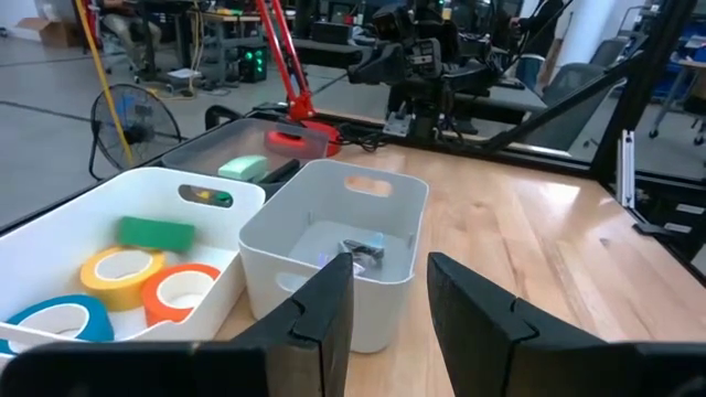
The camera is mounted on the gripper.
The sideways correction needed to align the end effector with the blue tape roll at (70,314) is 21.3 centimetres left.
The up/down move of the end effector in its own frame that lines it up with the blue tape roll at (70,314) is 10.5 centimetres down.
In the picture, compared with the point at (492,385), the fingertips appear higher.
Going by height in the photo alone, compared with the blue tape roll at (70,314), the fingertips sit higher.
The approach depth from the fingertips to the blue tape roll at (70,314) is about 11.1 centimetres.
